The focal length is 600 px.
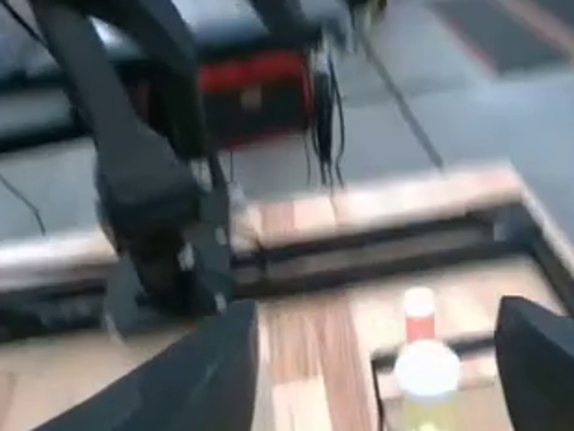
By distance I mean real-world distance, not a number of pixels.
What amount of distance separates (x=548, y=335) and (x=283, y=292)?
20.55 inches

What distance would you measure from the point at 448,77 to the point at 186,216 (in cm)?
287.5

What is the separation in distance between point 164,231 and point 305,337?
6.30 inches

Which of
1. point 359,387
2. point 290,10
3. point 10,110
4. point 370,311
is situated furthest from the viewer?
point 10,110

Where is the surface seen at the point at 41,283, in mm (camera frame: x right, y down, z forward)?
(-260, 73, 655)

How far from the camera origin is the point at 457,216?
2.079 feet

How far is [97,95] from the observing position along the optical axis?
1.675 ft

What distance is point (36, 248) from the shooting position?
73.0cm

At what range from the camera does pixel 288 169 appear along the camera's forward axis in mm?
2365

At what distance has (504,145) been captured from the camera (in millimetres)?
2496

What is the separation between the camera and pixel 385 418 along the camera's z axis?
0.986 ft

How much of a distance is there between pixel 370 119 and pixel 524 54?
1.116 meters

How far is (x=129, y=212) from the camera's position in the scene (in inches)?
19.98

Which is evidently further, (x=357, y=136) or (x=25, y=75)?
(x=357, y=136)

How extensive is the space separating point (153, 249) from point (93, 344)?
0.119 m

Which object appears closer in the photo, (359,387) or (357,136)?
(359,387)

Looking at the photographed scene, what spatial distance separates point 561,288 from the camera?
21.15 inches

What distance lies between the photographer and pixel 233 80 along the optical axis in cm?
231.0

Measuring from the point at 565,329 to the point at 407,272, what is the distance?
0.520 metres

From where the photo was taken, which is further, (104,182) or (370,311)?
(370,311)

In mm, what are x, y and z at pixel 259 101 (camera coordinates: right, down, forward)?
(-104, -446, 2366)

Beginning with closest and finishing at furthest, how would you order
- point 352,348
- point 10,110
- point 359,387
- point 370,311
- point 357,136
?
point 359,387 → point 352,348 → point 370,311 → point 10,110 → point 357,136

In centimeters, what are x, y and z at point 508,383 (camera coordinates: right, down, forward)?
(3.6, 2.8, 9.6)
